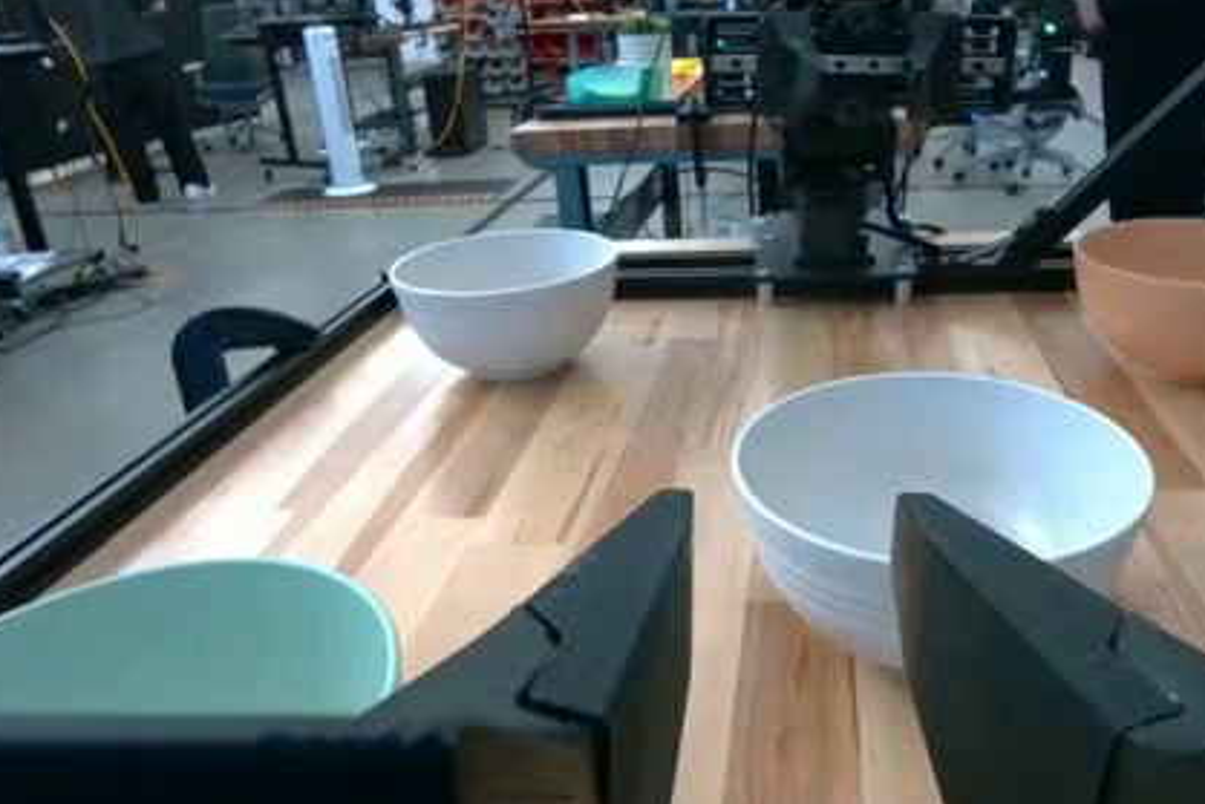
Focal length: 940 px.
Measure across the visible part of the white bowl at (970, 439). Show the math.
True size ≈ 15.1 cm
Edge pixels: (759, 559), (1127, 433)
Apparent size = √((1127 − 759)² + (559 − 433)²) = 389 px
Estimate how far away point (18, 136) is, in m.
3.89
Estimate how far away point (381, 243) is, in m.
4.26
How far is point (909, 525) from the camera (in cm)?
9.9
